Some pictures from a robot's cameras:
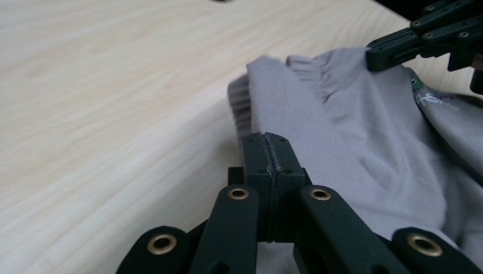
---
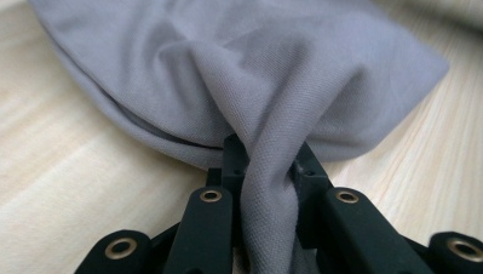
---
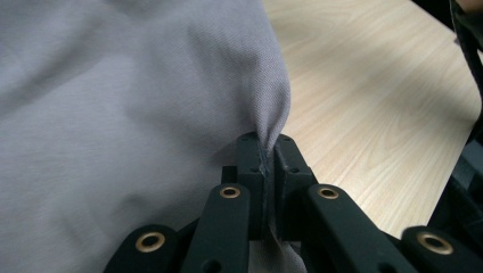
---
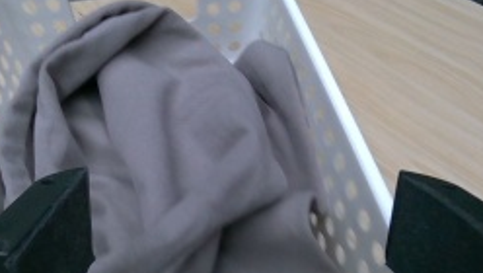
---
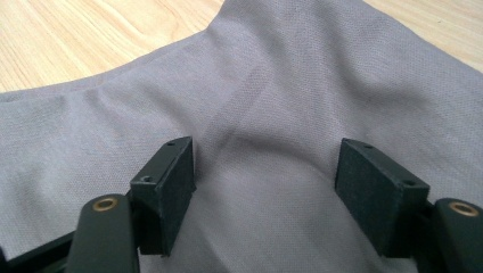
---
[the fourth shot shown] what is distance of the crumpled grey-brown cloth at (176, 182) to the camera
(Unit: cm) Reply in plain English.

Roughly 17.1 cm.

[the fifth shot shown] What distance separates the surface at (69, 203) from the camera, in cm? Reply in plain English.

It's about 10.7 cm away.

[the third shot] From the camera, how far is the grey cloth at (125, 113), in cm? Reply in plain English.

17.5 cm or so.

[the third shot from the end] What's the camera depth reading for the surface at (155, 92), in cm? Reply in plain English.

Close to 17.7 cm.

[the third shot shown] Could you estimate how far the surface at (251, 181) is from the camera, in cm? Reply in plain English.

8.1 cm, roughly.

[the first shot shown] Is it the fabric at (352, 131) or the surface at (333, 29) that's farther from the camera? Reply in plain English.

It's the surface at (333, 29).

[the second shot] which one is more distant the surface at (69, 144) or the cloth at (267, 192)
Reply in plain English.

the surface at (69, 144)

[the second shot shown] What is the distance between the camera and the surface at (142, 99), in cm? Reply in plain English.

Depth: 11.0 cm.

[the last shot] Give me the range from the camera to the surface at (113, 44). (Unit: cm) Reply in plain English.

15.9 cm, roughly.

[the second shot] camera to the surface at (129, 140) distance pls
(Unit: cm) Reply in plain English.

Depth: 11.2 cm.

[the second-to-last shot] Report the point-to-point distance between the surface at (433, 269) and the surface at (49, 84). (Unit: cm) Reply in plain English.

About 16.2 cm.

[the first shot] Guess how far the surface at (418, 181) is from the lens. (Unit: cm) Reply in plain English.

Approximately 20.0 cm.

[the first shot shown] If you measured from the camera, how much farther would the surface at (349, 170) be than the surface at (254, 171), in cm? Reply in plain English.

9.2 cm farther.

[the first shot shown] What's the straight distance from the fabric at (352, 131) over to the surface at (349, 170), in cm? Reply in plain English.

Around 5.4 cm.

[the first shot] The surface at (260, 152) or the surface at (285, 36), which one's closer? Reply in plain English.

Going with the surface at (260, 152).

